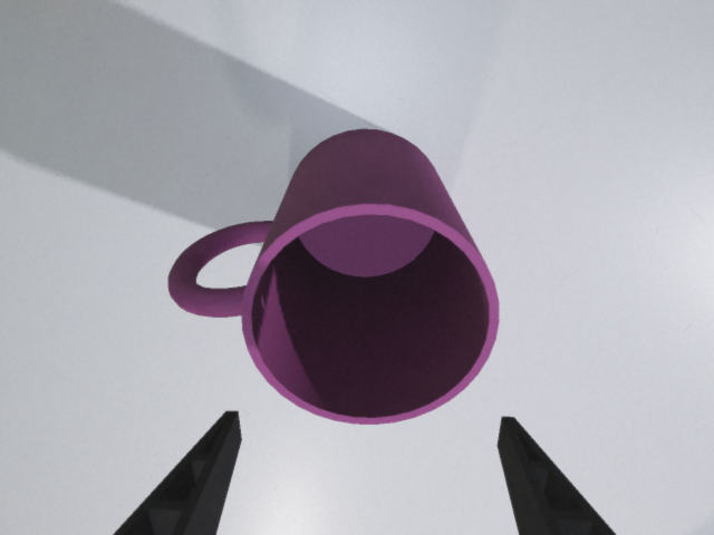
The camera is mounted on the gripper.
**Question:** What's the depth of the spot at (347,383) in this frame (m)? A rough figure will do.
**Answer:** 0.18 meters

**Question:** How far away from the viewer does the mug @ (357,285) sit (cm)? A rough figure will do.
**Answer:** 25 centimeters

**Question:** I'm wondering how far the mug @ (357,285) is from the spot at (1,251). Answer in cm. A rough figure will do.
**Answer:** 18 centimeters

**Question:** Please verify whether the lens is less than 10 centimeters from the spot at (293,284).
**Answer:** no

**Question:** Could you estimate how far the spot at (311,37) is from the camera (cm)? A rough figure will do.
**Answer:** 22 centimeters

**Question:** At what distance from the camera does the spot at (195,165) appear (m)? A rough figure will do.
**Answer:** 0.24 meters

